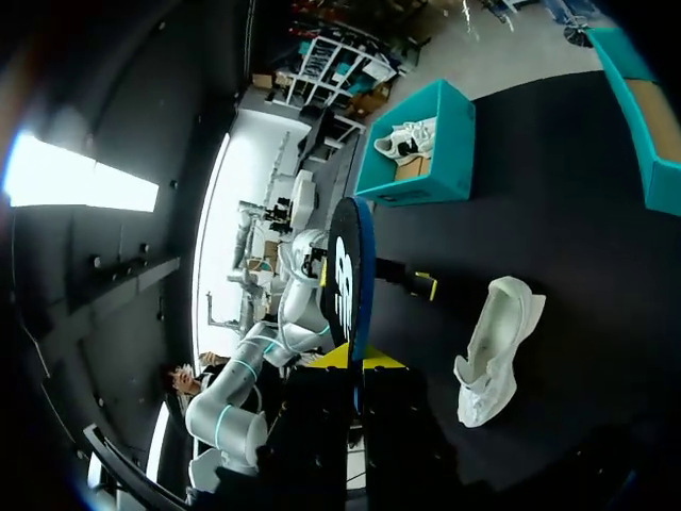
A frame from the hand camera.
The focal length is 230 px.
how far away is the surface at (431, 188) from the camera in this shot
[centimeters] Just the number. 47.8
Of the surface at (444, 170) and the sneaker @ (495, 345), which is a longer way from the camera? surface at (444, 170)
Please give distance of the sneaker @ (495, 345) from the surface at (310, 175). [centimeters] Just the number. 245.9
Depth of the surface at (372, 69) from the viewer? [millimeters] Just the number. 2418
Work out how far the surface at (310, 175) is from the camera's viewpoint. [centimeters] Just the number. 234.8
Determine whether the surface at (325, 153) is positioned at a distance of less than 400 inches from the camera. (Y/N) Y
